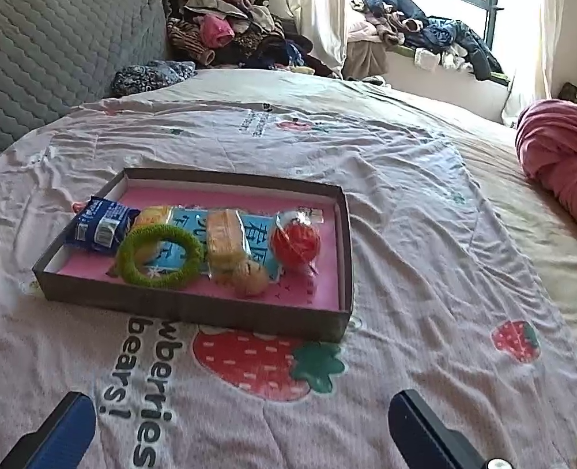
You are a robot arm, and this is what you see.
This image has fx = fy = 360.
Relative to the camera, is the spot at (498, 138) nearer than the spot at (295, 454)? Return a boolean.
False
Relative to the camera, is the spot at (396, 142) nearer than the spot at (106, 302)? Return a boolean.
False
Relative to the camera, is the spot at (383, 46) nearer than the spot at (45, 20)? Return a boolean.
False
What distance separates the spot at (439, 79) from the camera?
95.1 inches from the camera.
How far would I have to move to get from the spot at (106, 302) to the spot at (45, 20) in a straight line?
The distance is about 39.3 inches.
